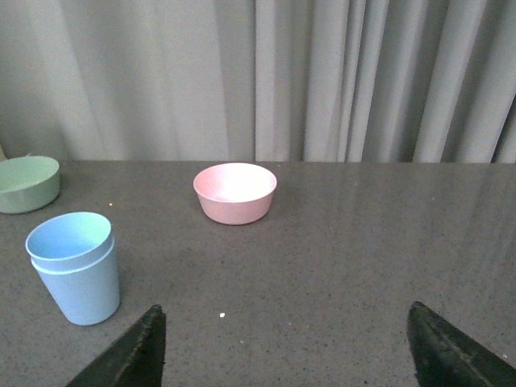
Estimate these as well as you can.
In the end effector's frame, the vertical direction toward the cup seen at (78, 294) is down.
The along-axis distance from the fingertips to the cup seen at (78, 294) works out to 21.6 cm.
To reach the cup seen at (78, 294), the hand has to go left.
